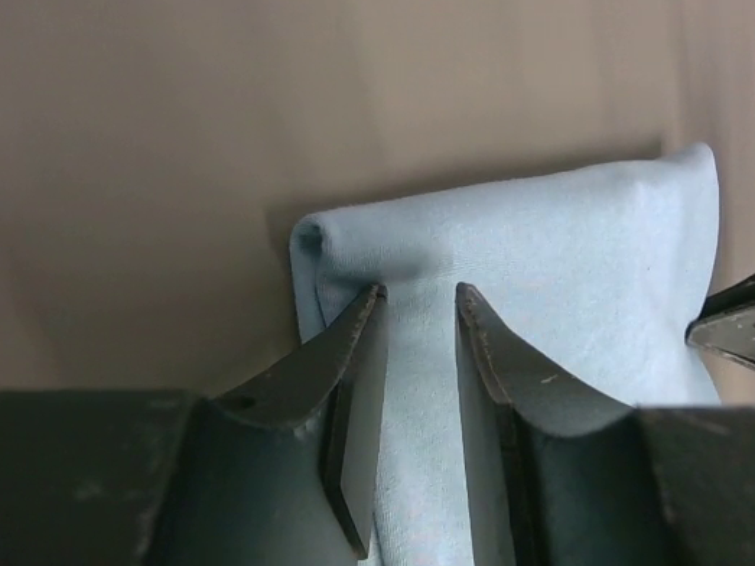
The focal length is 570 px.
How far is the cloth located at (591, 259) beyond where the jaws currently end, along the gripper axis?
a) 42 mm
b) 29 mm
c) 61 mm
a
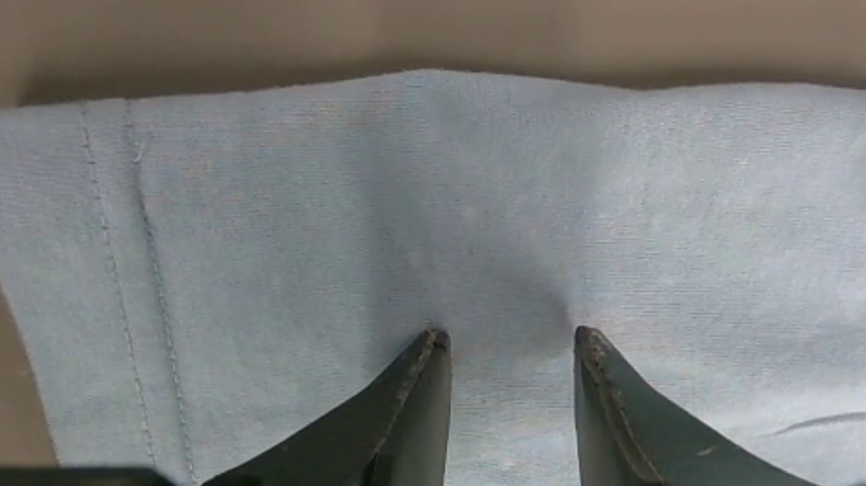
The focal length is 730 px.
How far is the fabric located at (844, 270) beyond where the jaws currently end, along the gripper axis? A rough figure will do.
23 mm
